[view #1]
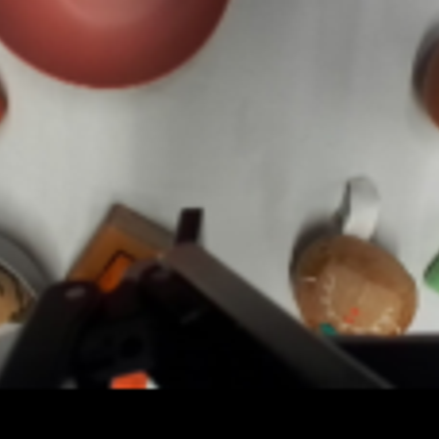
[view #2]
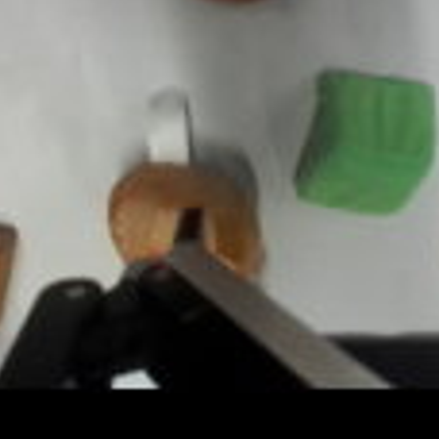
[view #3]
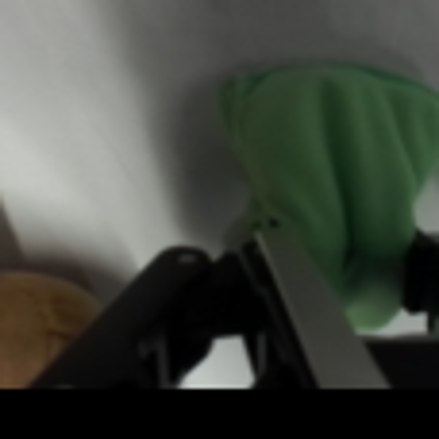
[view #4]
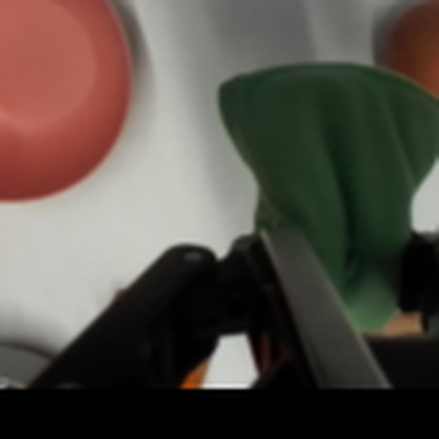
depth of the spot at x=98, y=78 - 338 mm
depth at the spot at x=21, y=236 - 394 mm
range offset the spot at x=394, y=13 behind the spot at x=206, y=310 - 200 mm
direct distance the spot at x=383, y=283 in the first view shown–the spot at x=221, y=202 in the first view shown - 148 mm
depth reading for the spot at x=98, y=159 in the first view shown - 390 mm
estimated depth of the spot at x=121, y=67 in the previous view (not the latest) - 146 mm
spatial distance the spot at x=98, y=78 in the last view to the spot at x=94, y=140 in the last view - 50 mm
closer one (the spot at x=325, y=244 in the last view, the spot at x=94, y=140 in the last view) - the spot at x=325, y=244 in the last view
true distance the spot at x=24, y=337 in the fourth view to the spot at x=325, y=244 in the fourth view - 377 mm
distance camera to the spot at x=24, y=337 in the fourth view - 432 mm
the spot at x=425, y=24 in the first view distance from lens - 355 mm
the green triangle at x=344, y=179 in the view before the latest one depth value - 127 mm
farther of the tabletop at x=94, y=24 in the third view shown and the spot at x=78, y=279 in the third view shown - the spot at x=78, y=279 in the third view shown
